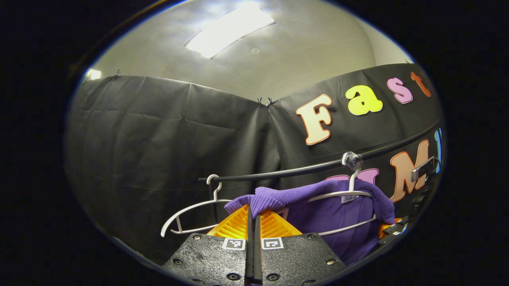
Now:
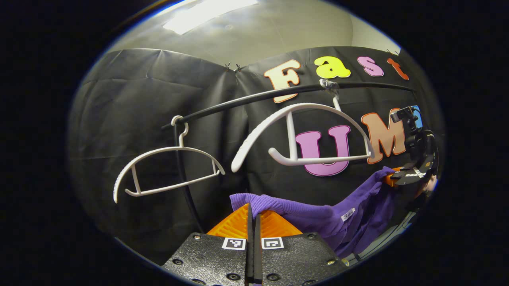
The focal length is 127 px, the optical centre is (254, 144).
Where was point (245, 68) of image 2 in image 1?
[278, 102]
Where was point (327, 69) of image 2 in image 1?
[359, 103]
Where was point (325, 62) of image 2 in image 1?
[356, 93]
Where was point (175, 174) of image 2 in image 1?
[208, 210]
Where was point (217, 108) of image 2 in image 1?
[246, 179]
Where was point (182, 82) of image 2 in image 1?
[216, 123]
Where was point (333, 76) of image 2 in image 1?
[365, 111]
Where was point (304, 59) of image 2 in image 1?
[334, 91]
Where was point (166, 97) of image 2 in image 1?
[201, 141]
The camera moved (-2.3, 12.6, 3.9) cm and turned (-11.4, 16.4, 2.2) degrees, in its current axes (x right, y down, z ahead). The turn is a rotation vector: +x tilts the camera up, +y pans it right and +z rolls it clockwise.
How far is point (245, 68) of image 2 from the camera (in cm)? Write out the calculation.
Match in image 1: (278, 102)
Lens distortion: too large to triangulate
Estimated depth ≈ 86.5 cm
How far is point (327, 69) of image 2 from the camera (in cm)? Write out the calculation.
Match in image 1: (359, 103)
Lens distortion: too large to triangulate
Estimated depth ≈ 54.8 cm
